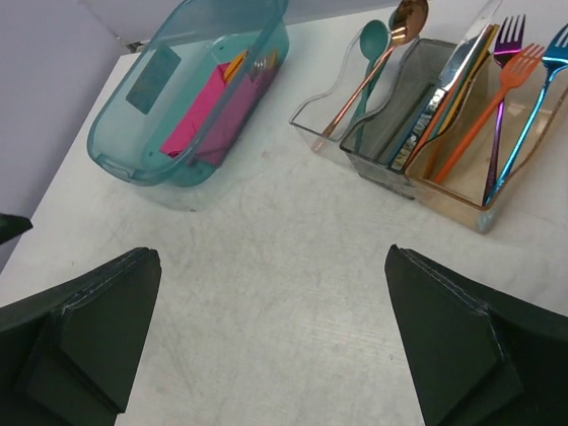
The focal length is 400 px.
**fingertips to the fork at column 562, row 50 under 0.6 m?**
Yes

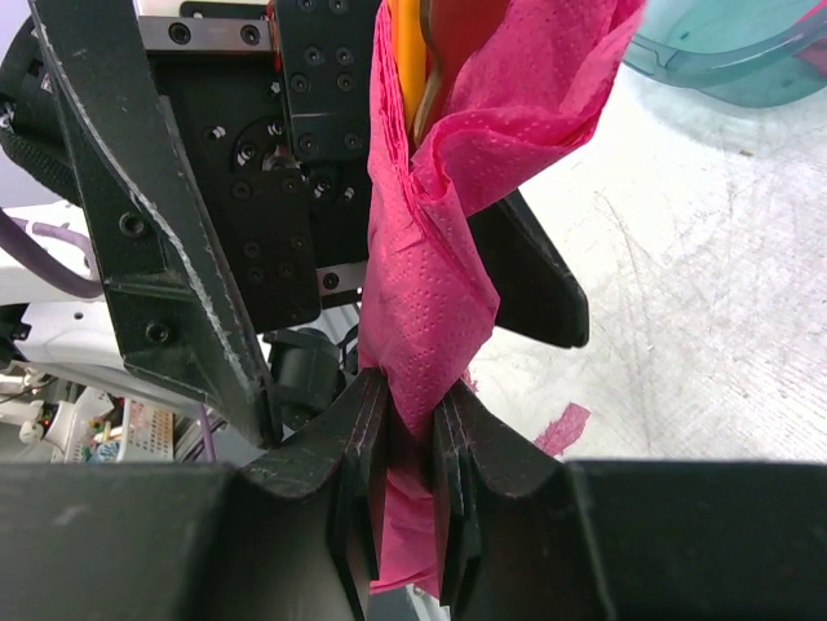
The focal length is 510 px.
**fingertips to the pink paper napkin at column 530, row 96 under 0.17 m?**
Yes

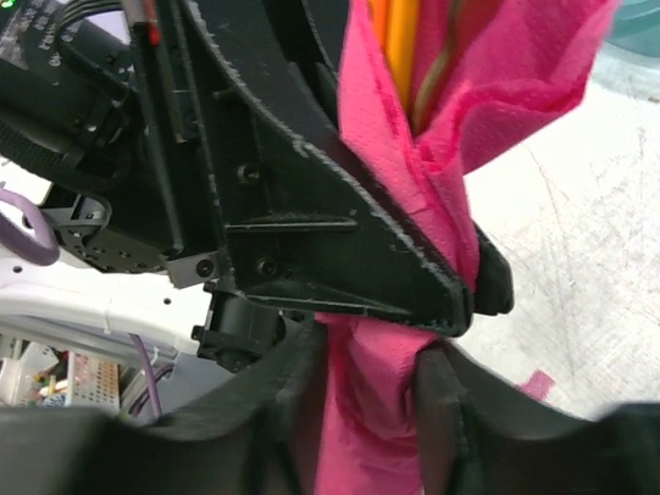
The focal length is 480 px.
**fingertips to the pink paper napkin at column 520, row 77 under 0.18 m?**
Yes

